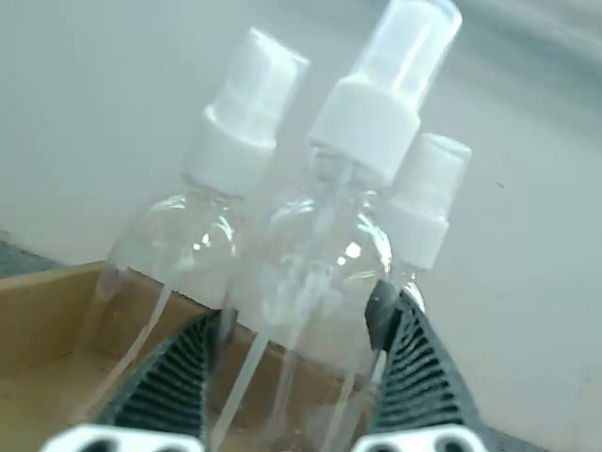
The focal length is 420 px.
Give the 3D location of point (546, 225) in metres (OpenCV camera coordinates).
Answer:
(0.151, -0.001, 0.274)

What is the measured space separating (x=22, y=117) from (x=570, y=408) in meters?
0.41

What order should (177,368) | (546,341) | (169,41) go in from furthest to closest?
(546,341), (169,41), (177,368)

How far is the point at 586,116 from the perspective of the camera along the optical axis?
0.26m

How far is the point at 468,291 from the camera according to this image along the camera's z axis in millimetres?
282

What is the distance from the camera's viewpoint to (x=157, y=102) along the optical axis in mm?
258

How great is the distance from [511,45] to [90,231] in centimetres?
28.0

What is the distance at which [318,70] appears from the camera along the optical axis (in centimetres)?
25.6

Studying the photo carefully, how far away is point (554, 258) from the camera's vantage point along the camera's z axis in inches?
10.95

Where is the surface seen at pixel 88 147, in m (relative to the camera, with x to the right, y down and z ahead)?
(-0.137, -0.049, 0.262)

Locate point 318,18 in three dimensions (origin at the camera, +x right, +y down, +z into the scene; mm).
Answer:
(4, -122, 251)

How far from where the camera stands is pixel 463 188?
270mm

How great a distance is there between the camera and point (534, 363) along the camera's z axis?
11.44 inches

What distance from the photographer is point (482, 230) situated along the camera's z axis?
0.28 metres

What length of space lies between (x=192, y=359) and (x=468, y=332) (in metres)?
0.23

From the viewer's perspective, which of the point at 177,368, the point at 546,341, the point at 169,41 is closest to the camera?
the point at 177,368

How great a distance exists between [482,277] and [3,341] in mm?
259

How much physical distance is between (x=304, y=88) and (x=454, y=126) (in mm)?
96

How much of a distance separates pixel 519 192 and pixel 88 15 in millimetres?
283

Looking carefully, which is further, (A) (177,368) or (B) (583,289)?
(B) (583,289)

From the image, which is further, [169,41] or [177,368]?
[169,41]

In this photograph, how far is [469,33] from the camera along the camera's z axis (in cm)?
25.0

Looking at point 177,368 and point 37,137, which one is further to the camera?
point 37,137
